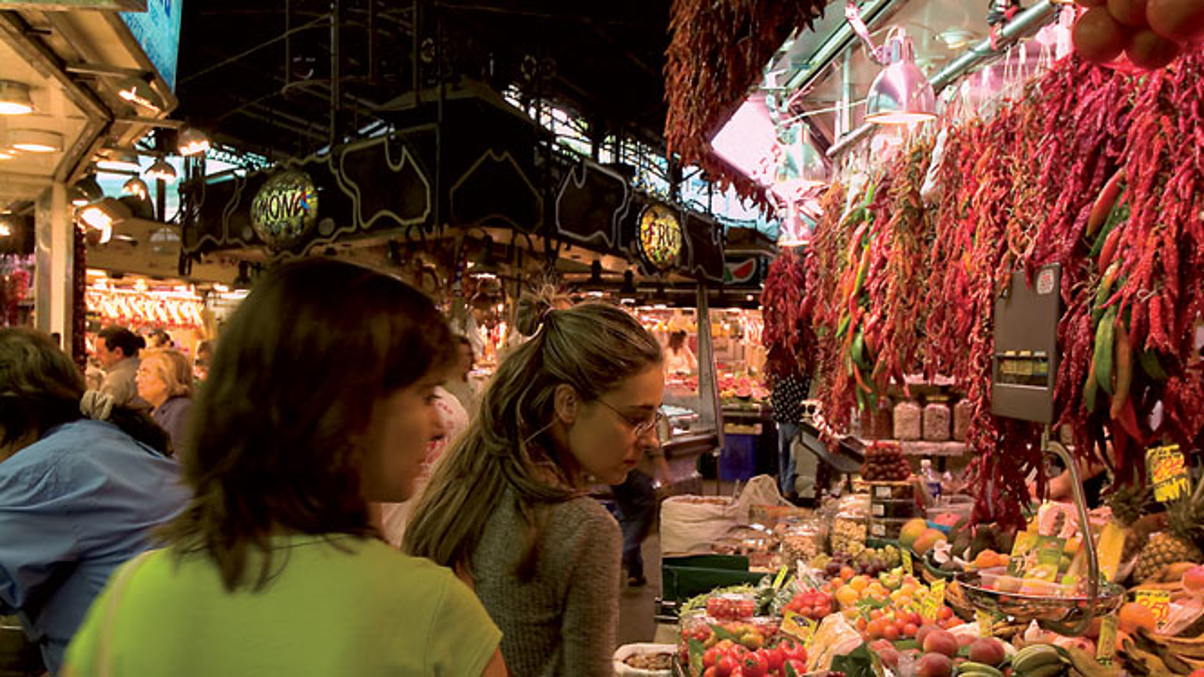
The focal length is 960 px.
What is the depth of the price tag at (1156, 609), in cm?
260.2
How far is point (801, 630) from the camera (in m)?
2.87
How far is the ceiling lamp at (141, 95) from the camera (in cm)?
422.1
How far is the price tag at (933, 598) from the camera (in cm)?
293.0
